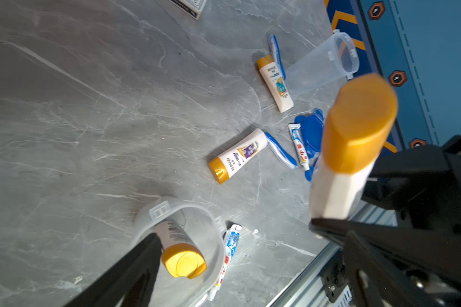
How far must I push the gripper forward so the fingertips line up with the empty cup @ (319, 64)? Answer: About 32.2 centimetres, forward only.
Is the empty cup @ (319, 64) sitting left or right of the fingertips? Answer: Right, no doubt.
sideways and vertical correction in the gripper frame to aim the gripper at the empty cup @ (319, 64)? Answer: Go 12.8 centimetres to the right and 4.0 centimetres up.
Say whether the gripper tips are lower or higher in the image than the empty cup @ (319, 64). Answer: In the image, the gripper tips appear lower than the empty cup @ (319, 64).
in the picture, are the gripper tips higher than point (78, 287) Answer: Yes.
